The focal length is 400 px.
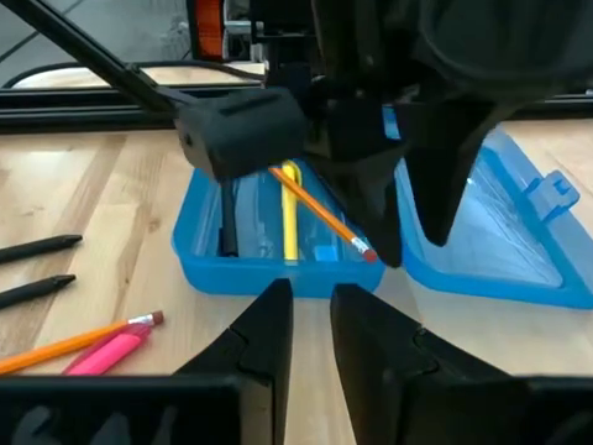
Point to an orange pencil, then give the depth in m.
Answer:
[324,216], 0.303 m

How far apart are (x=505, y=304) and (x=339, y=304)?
21.0 cm

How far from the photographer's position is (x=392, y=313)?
0.08m

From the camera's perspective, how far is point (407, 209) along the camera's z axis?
0.32 metres

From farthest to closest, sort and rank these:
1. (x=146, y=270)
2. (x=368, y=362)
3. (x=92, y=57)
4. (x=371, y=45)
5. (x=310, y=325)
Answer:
1. (x=92, y=57)
2. (x=146, y=270)
3. (x=310, y=325)
4. (x=371, y=45)
5. (x=368, y=362)

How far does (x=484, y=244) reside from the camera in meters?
0.30

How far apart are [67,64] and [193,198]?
1.307 ft

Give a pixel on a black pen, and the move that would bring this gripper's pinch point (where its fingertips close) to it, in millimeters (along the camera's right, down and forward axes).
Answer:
(229, 216), offset (-55, -23, 193)

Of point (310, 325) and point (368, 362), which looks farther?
point (310, 325)

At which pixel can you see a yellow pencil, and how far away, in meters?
(288, 216), 0.302 meters

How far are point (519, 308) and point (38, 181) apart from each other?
390 mm

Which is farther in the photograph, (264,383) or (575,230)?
(575,230)

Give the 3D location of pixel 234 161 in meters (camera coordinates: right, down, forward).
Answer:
(-0.019, -0.019, 0.121)

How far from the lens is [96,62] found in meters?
0.37

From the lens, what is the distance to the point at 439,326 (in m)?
0.25

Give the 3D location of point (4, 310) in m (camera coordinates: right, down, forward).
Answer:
(-0.185, 0.056, 0.240)

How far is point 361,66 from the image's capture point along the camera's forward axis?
0.470ft

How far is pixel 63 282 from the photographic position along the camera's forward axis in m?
0.26

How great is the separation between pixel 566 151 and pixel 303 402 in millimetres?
363

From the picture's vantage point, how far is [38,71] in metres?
0.51
